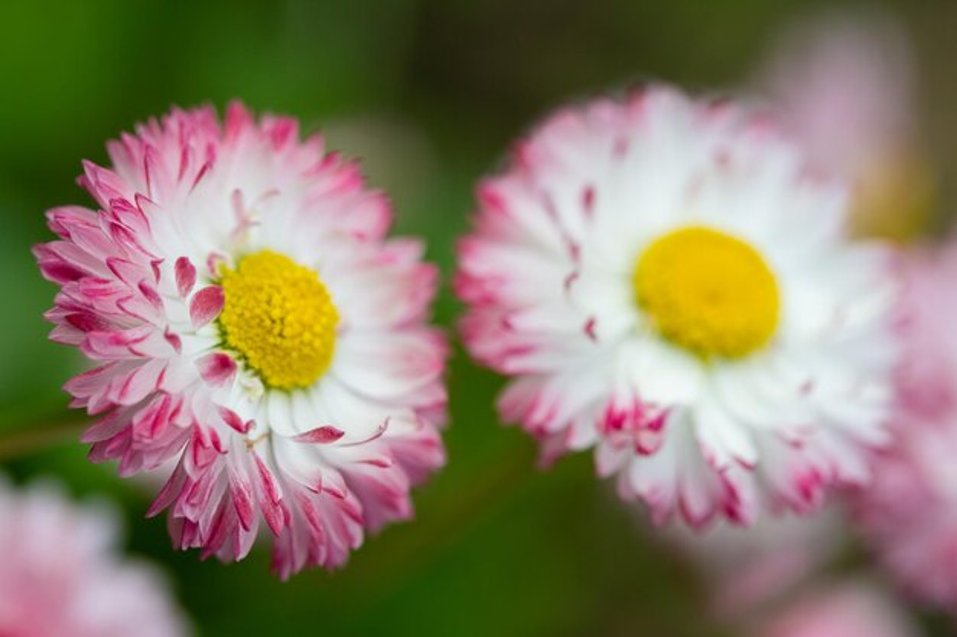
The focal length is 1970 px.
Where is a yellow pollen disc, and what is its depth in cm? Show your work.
Pixel: (708, 292)
Endpoints: (641, 255), (774, 330)
Apparent size = sqrt((774 - 641)**2 + (330 - 255)**2) = 153 px
Actual size ~ 1.2 cm
Depth = focal length * actual size / apparent size = 1970 * 1.2 / 153 = 15.5 cm
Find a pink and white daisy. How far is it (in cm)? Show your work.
Pixel: (251, 333)
Endpoints: (141, 127), (356, 544)
Apparent size = sqrt((356 - 141)**2 + (544 - 127)**2) = 469 px
Actual size ~ 3.2 cm
Depth = focal length * actual size / apparent size = 1970 * 3.2 / 469 = 13.4 cm
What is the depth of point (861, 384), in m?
0.157
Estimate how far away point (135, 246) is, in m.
0.126
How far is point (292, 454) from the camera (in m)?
0.132
